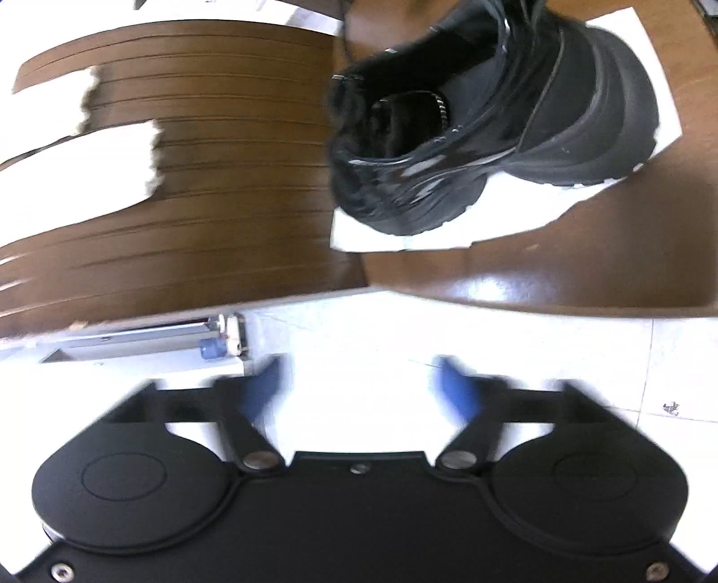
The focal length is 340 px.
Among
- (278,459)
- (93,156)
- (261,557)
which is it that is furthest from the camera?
(93,156)

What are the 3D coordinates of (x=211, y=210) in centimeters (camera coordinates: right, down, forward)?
(-17.4, -8.8, 36.0)

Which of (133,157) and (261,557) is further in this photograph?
(133,157)

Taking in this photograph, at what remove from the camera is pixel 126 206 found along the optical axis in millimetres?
309

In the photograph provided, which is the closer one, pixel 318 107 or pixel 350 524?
pixel 350 524

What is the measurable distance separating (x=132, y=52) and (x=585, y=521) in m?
0.55

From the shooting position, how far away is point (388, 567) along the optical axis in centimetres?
3.5

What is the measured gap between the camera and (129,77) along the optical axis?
11.52 inches

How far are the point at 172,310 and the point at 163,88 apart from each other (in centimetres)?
27.2

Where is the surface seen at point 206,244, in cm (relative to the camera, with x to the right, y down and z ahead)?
(-17.5, -4.7, 35.4)

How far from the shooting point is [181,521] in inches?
1.53

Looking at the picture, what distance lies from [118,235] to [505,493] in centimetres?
40.4

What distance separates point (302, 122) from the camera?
0.39 m

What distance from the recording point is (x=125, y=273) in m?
0.30

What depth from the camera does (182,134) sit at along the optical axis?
331mm

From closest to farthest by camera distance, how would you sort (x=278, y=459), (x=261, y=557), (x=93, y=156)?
(x=261, y=557) → (x=278, y=459) → (x=93, y=156)

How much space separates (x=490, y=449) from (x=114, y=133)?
0.46 metres

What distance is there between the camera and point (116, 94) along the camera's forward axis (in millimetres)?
289

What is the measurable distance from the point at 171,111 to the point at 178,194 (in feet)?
0.35

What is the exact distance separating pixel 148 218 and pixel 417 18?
14.08 inches

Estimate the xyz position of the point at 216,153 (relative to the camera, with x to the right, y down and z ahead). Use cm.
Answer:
(-17.1, -15.8, 35.2)

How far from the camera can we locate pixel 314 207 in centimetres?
41.0
